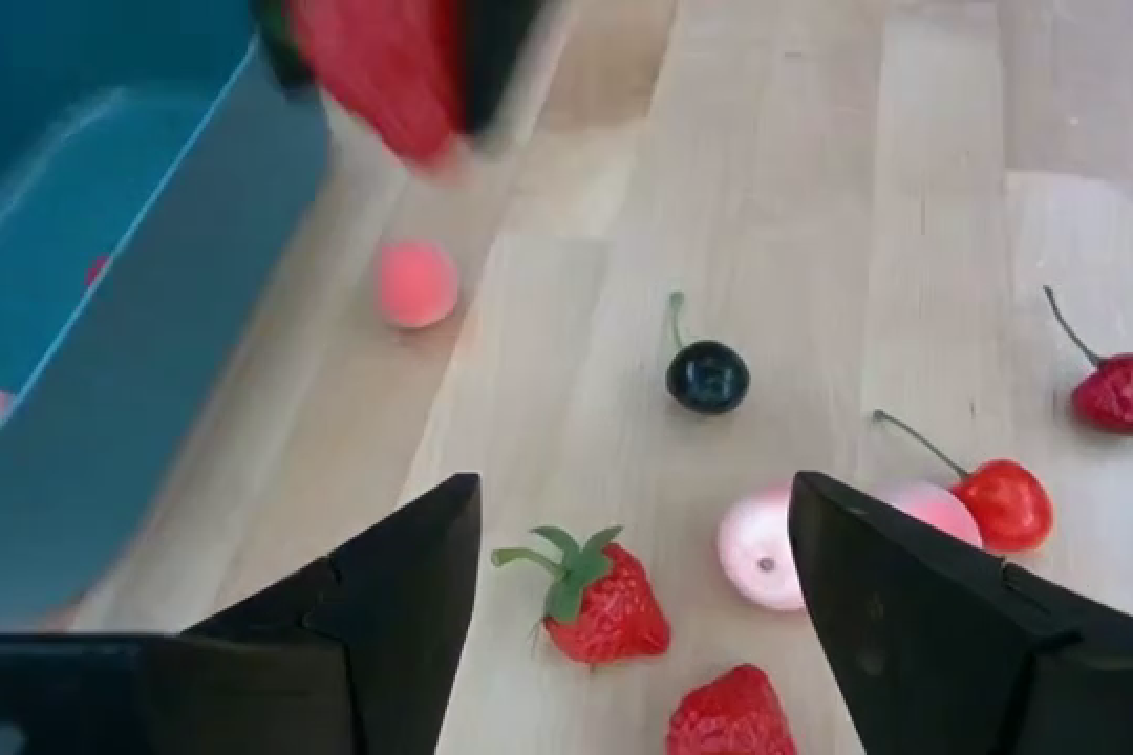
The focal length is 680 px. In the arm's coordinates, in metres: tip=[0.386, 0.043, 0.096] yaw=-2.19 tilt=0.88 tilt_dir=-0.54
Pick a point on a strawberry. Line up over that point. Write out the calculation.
Strawberry: at (603, 619)
Going straight down, the gripper lands at: (624, 606)
Gap right in the picture ~ -0.005 m
Gap up in the picture ~ -0.003 m
Picture right, in the arm's axes = (cos(yaw), sin(yaw)) = (cos(-2.19), sin(-2.19)) = (-0.580, -0.814)
Picture up, in the arm's axes = (-sin(yaw), cos(yaw)) = (0.814, -0.580)
Move = gap right * picture right + gap up * picture up = -0.005 * (-0.580, -0.814) + (-0.003) * (0.814, -0.580) = (0.000, 0.006) m
New position = tip + move = (0.386, 0.043) + (0.000, 0.006) = (0.386, 0.049) m
Length of the move = sqrt(0.000**2 + 0.006**2) = 0.006 m
Lined up to begin with (within 0.02 m)? 0.006 < 0.02, so yes
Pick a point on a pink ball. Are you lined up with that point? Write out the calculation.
Pink ball: at (416, 271)
Going straight down, the gripper lands at: (624, 606)
Gap right in the picture ~ -0.068 m
Gap up in the picture ~ 0.117 m
Picture right, in the arm's axes = (cos(yaw), sin(yaw)) = (cos(-2.19), sin(-2.19)) = (-0.580, -0.814)
Picture up, in the arm's axes = (-sin(yaw), cos(yaw)) = (0.814, -0.580)
Move = gap right * picture right + gap up * picture up = -0.068 * (-0.580, -0.814) + 0.117 * (0.814, -0.580) = (0.135, -0.013) m
New position = tip + move = (0.386, 0.043) + (0.135, -0.013) = (0.521, 0.030) m
Length of the move = sqrt(0.135**2 + (-0.013)**2) = 0.136 m
Lined up (within 0.02 m)? 0.136 >= 0.02, so no
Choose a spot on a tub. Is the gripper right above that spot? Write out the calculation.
Tub: at (95, 135)
Going straight down, the gripper lands at: (624, 606)
Gap right in the picture ~ -0.244 m
Gap up in the picture ~ 0.230 m
Picture right, in the arm's axes = (cos(yaw), sin(yaw)) = (cos(-2.19), sin(-2.19)) = (-0.580, -0.814)
Picture up, in the arm's axes = (-sin(yaw), cos(yaw)) = (0.814, -0.580)
Move = gap right * picture right + gap up * picture up = -0.244 * (-0.580, -0.814) + 0.230 * (0.814, -0.580) = (0.329, 0.065) m
New position = tip + move = (0.386, 0.043) + (0.329, 0.065) = (0.715, 0.108) m
Length of the move = sqrt(0.329**2 + 0.065**2) = 0.335 m
Lined up (within 0.02 m)? 0.335 >= 0.02, so no
